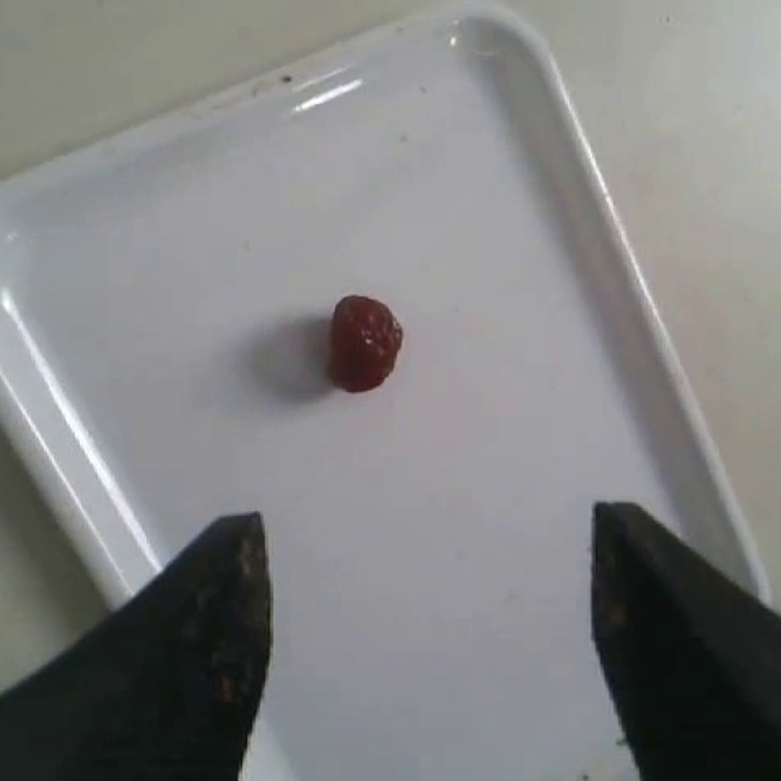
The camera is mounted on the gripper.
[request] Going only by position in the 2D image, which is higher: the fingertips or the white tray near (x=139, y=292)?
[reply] The white tray near (x=139, y=292).
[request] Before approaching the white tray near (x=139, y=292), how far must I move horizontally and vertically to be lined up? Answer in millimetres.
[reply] 79 millimetres left / 9 millimetres up.
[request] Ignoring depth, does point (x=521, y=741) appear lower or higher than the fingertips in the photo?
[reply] Lower.
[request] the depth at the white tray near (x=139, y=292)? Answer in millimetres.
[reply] About 224 millimetres.
